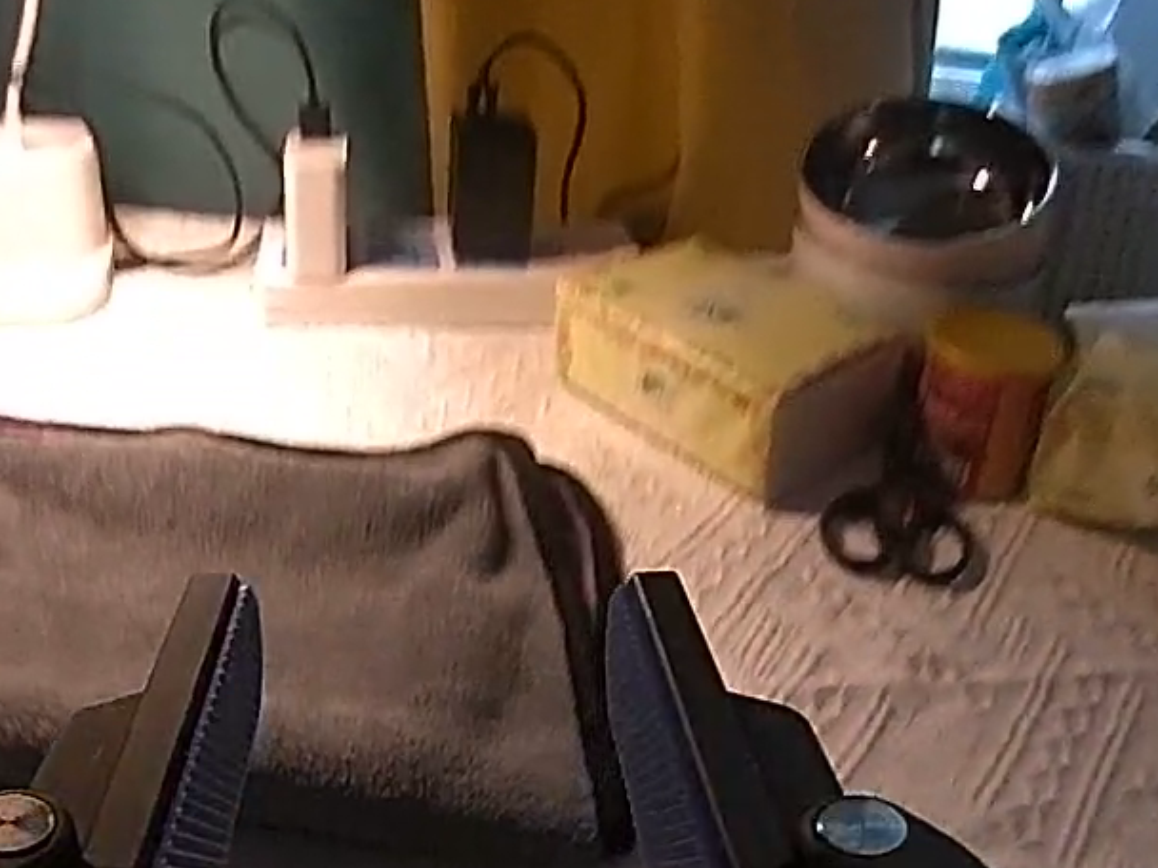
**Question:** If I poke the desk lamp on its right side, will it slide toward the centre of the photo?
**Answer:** No.

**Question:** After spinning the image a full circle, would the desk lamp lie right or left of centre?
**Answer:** Left.

